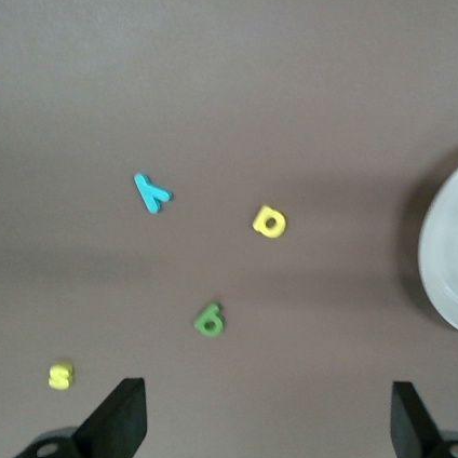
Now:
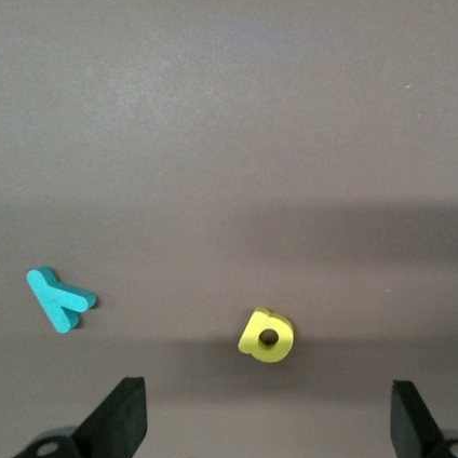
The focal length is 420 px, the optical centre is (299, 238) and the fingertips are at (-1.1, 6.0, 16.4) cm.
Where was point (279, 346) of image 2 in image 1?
[277, 228]
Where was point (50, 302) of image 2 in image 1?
[146, 194]
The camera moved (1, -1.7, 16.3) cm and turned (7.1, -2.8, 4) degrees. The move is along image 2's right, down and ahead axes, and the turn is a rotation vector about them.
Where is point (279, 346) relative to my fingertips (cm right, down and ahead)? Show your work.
In image 1: (277, 228)
Lens distortion: small
Without the rotation = (277, 228) rotated by (-7.1, 2.8, -4) degrees = (299, 281)
Disparity in y = 281 - 346 = -65 px
Pixels from centre = 281 - 238 = 43 px
Depth = (focal length * move down - pixels from centre * move ahead) / disparity = (420 * (-1.7) - 43 * 16.3) / (-65) = (-714 - 700.9) / (-65) = -1414.9 / (-65) = 21.8 cm
Right of the camera = (x - centre x) * depth / focal length = (279 - 299) * 21.8 / 420 = -1.0 cm
Down from the camera = (y - centre y) * depth / focal length = (346 - 238) * 21.8 / 420 = 5.6 cm
From the fingertips = (right, down, depth) - fingertips = (-1.0, 5.6, 21.8) - (-1.1, 6.0, 16.4) = (0.1, -0.4, 5.4) cm
If I closed now, would that point be between the fingertips? no
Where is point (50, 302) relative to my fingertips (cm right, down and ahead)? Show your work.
In image 1: (146, 194)
Lens distortion: small
Without the rotation = (146, 194) rotated by (-7.1, 2.8, -4) degrees = (169, 256)
Disparity in x = 169 - 50 = 119 px
Pixels from centre = 169 - 299 = -130 px
Depth = (focal length * move right - pixels from centre * move ahead) / disparity = (420 * 1 - (-130) * 16.3) / 119 = (420 - (-2119)) / 119 = 2539 / 119 = 21.3 cm
Right of the camera ≈ -12.8 cm
Down from the camera ≈ 3.3 cm
From the fingertips = (right, down, depth) - fingertips = (-12.8, 3.3, 21.3) - (-1.1, 6.0, 16.4) = (-11.7, -2.7, 4.9) cm
If I closed now, would that point be between the fingertips? no
